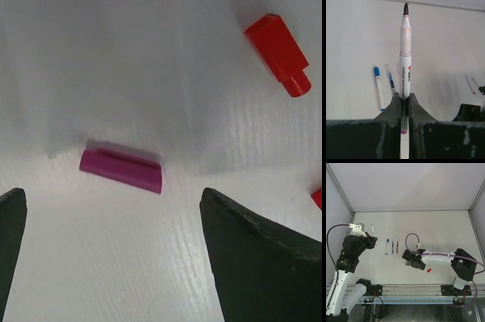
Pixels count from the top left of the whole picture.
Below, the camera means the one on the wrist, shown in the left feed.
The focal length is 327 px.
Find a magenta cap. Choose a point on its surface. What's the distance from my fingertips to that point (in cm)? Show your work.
Where the fingertips would meet: pixel (112, 192), depth ≈ 14.9 cm
Magenta cap: pixel (122, 168), depth ≈ 15.8 cm
Ahead = object depth − fingertip depth = 15.8 − 14.9 = 0.9 cm
Right of the fingertips ≈ 0.4 cm
Down from the fingertips ≈ -1.0 cm
Straight-line distance = √(ahead² + right² + down²) = √(0.9² + 0.4² + (-1.0)²) = 1.4 cm
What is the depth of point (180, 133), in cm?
15.5
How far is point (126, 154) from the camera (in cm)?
16.3
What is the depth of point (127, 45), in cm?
13.9
